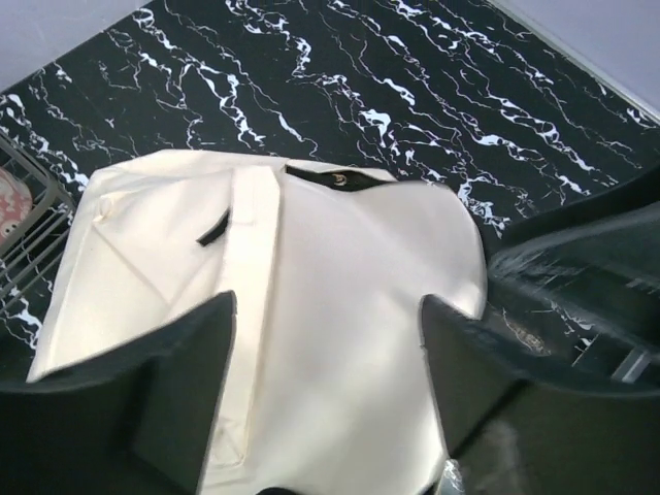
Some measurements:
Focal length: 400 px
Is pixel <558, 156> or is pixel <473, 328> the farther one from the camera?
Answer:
Pixel <558, 156> is farther.
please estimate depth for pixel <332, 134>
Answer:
About 0.491 m from the camera.
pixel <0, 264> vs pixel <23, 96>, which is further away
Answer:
Farther: pixel <23, 96>
